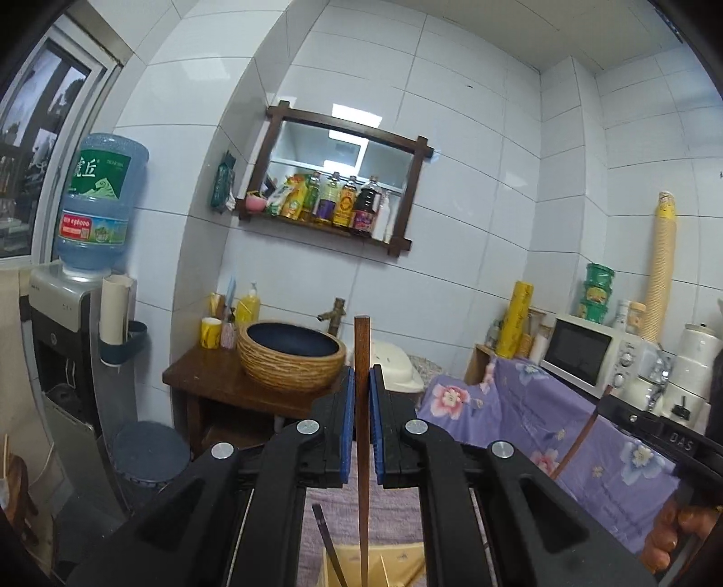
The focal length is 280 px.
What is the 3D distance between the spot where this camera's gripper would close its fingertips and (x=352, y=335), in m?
1.093

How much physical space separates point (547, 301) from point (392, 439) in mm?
1346

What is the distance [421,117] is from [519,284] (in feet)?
2.989

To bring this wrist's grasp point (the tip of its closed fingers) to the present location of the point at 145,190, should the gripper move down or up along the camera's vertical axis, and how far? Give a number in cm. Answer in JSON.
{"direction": "up", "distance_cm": 39.2}

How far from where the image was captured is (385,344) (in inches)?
38.42

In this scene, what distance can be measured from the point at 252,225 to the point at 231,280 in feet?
0.816

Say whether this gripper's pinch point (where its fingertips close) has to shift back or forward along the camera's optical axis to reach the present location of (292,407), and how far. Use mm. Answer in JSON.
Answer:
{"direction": "forward", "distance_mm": 613}

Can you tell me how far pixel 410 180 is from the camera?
1.113 meters

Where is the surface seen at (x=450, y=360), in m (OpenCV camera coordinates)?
(0.441, 0.285, 1.321)

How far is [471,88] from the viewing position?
1087 millimetres

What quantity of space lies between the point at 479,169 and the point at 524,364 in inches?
37.06

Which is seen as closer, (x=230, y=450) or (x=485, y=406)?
(x=230, y=450)

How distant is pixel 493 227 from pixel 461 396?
860 millimetres

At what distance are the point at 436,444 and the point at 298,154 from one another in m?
1.242

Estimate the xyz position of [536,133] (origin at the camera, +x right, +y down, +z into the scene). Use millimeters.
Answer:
(1047, -1019, 1183)

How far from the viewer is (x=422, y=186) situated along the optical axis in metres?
1.155

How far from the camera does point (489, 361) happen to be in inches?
48.05

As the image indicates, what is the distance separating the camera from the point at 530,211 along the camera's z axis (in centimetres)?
125.6

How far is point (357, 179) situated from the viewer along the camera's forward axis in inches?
42.43

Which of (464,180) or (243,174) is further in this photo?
(464,180)

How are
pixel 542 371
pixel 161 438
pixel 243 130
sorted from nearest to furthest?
pixel 161 438
pixel 243 130
pixel 542 371

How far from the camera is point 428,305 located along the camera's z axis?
125.2 cm

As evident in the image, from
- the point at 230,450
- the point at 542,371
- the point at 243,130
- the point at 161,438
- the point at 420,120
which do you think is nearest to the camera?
the point at 230,450

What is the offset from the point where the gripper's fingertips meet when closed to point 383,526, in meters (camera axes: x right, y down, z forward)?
(0.039, 0.373, 0.254)

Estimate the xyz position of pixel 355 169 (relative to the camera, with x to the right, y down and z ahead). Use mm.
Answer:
(-29, -584, 1108)

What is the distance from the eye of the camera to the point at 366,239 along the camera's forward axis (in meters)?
1.071

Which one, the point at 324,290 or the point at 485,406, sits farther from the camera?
the point at 324,290
